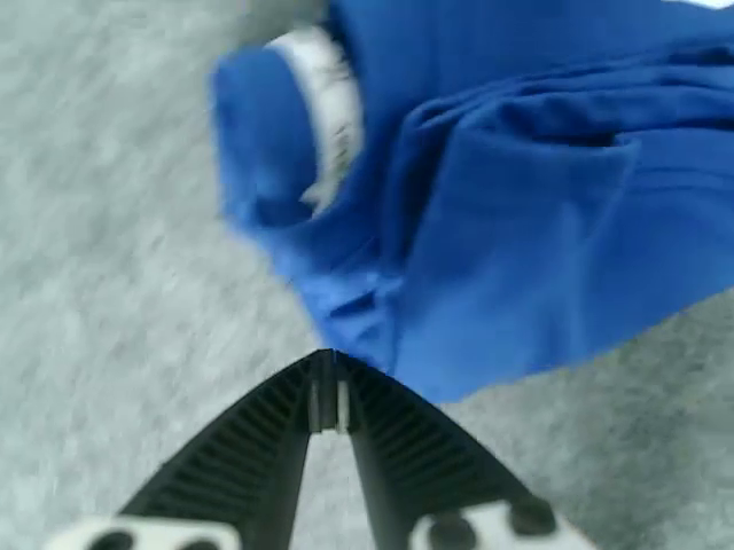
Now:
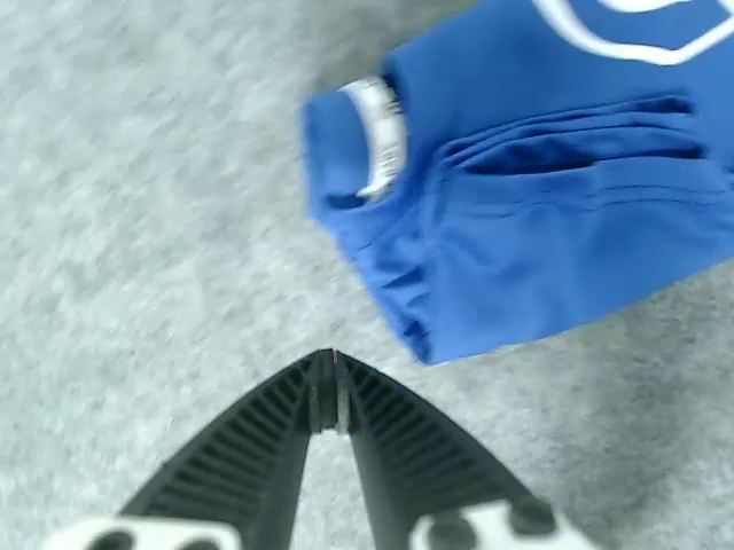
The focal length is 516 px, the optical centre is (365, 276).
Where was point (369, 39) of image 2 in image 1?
out of view
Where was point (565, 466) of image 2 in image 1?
hidden
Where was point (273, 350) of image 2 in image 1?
[177, 392]
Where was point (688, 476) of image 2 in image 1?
[685, 519]
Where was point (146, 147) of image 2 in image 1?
out of view
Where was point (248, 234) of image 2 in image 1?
[133, 246]
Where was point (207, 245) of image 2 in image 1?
[78, 261]
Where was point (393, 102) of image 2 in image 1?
moved
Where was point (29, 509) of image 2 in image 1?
out of view
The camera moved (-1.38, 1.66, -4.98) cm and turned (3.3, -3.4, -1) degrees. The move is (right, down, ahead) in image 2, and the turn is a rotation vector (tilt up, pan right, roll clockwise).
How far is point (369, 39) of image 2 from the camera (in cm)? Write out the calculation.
Same point in image 1: out of view, so can't triangulate
Depth ≈ 19.6 cm
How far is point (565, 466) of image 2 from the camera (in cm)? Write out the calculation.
Same point in image 1: hidden, so can't triangulate
Depth ≈ 23.8 cm
